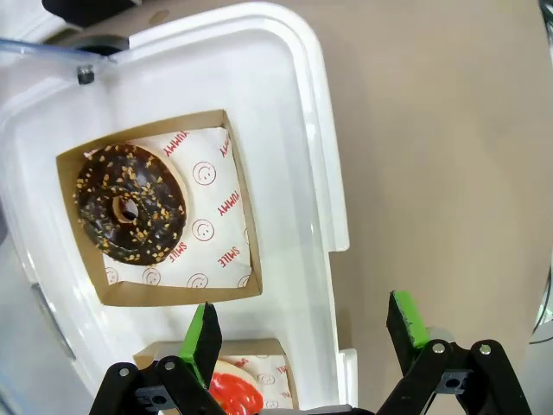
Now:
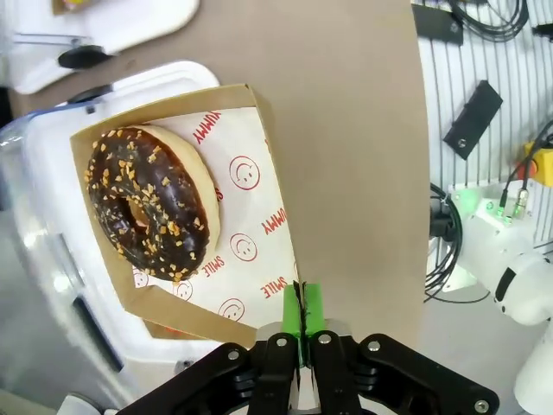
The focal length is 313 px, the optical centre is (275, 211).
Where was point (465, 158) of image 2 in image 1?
out of view
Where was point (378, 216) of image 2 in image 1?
[507, 256]
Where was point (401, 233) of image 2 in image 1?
[525, 277]
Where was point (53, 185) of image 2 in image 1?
[25, 208]
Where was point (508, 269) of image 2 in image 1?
out of view
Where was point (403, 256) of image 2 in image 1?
[521, 304]
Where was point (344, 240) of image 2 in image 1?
[465, 293]
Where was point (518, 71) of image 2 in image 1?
out of view
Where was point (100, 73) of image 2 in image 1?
[105, 28]
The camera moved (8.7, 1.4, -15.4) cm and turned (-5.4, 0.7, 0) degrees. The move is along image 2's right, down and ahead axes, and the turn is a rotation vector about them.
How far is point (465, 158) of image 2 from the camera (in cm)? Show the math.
Match in image 1: out of view, so can't triangulate
Depth ≈ 50.0 cm
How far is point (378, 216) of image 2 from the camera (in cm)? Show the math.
Match in image 1: (507, 256)
Lens distortion: too large to triangulate
Depth ≈ 40.7 cm
